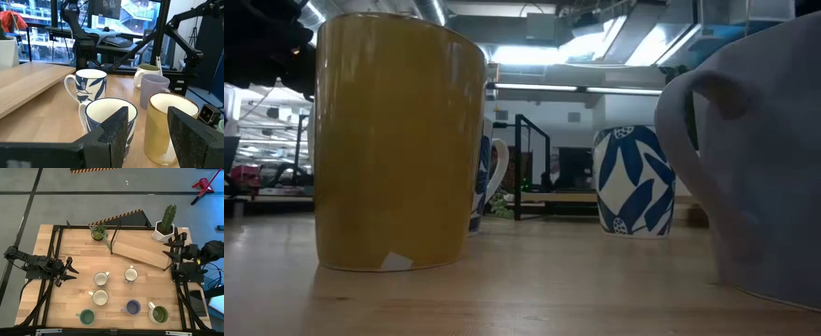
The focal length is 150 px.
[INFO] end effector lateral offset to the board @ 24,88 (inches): left: 12.0
